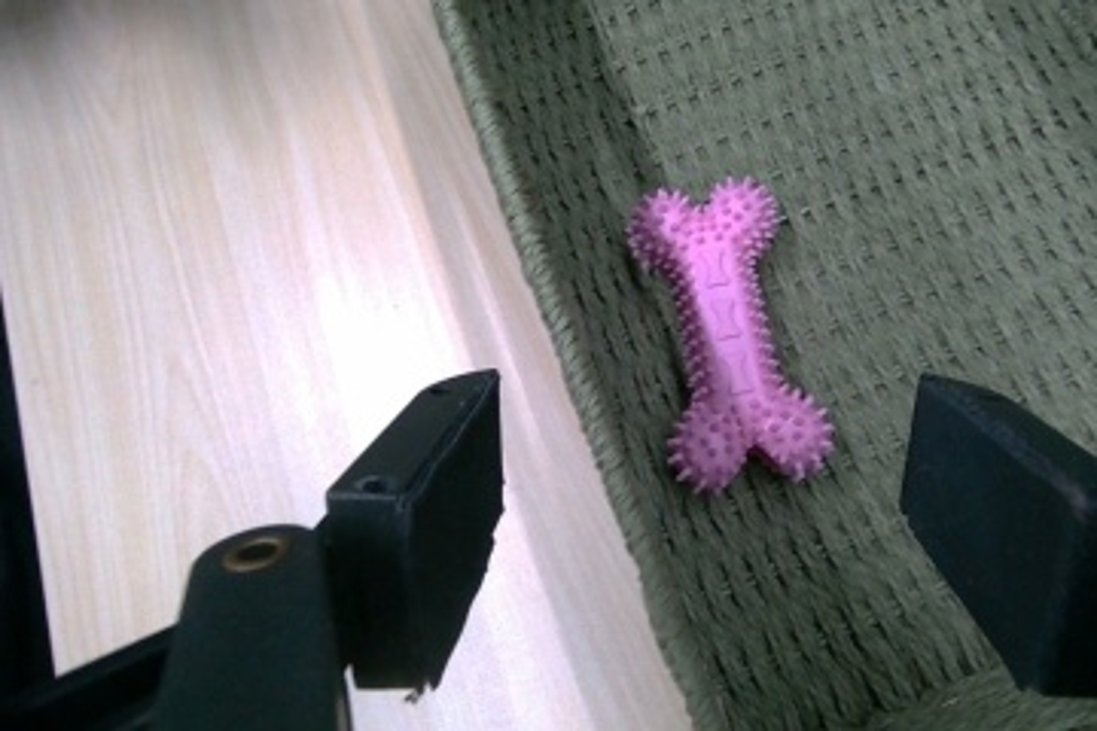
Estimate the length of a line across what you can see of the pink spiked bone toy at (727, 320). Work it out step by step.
Physical span ≈ 9.2 cm
Endpoints: (706, 206), (752, 449)
Span in pixels = √((752 − 706)² + (449 − 206)²) = 247 px
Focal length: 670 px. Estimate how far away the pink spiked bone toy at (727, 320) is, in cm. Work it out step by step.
Depth = focal length × physical span ÷ span in pixels = 670 × 9.2 ÷ 247 = 25.0 cm
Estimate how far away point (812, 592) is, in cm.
23.9
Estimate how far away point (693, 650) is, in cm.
13.9
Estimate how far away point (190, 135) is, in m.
0.322
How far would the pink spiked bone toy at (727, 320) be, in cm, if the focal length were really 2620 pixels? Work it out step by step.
Depth = focal length × physical span ÷ span in pixels = 2620 × 9.2 ÷ 247 = 97.6 cm
